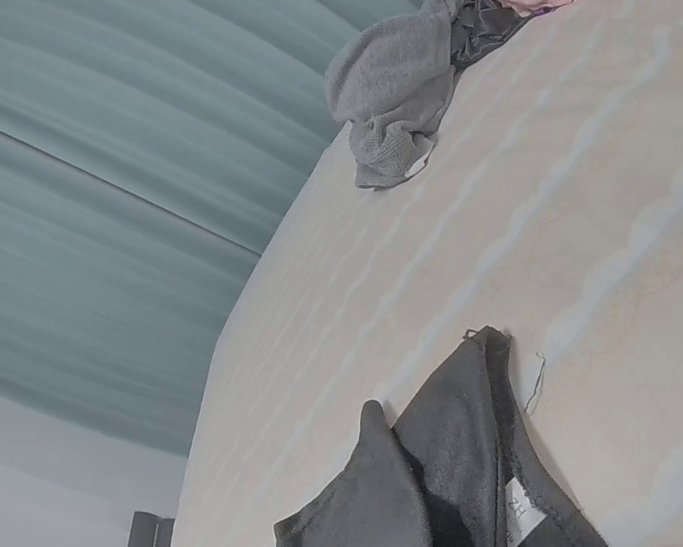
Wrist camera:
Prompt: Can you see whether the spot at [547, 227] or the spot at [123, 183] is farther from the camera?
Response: the spot at [123, 183]

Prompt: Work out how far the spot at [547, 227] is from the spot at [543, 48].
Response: 0.22 m

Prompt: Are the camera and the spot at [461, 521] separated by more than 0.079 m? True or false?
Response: true

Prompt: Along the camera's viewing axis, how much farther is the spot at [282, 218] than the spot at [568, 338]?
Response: 1.61 m

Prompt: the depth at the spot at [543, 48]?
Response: 0.29 m

